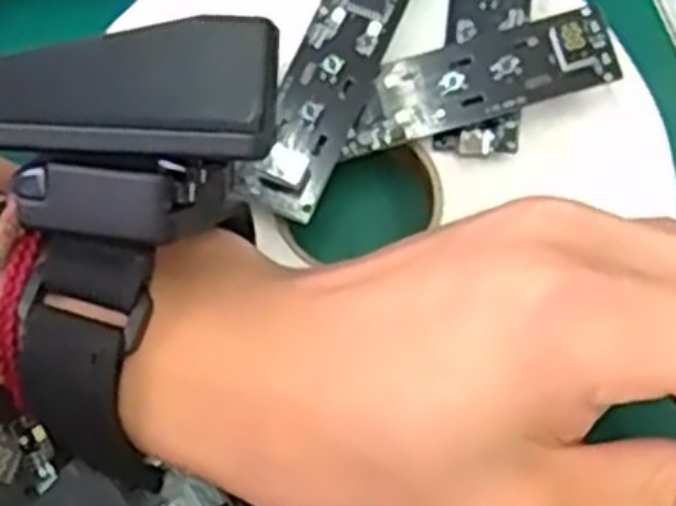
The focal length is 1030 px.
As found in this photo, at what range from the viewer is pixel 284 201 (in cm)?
28.6

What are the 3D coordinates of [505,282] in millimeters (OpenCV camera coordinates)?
(30, 6, 186)

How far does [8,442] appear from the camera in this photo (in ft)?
0.877

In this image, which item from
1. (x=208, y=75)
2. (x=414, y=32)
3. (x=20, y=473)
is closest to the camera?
(x=208, y=75)

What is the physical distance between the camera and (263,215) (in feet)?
0.935

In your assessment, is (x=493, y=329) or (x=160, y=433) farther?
(x=160, y=433)

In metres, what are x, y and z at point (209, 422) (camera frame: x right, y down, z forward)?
(-0.027, 0.036, 0.211)

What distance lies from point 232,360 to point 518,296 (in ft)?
0.206

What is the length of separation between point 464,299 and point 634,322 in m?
0.030

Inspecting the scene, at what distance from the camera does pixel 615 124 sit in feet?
0.975

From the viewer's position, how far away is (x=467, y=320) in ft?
0.616

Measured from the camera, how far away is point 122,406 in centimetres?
21.4

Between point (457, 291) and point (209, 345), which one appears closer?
point (457, 291)

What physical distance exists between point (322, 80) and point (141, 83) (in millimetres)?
93

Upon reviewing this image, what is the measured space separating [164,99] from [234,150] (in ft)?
0.057

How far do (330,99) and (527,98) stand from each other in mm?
54

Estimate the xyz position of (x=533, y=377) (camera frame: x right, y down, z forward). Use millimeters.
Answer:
(34, 22, 181)

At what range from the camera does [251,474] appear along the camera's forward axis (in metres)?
0.210

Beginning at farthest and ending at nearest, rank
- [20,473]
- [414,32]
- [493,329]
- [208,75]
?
[414,32] > [20,473] > [208,75] > [493,329]

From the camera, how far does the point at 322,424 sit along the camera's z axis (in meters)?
0.201

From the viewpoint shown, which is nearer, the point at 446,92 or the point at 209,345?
the point at 209,345

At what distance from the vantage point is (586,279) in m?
0.182

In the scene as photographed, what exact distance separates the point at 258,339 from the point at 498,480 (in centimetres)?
5.7
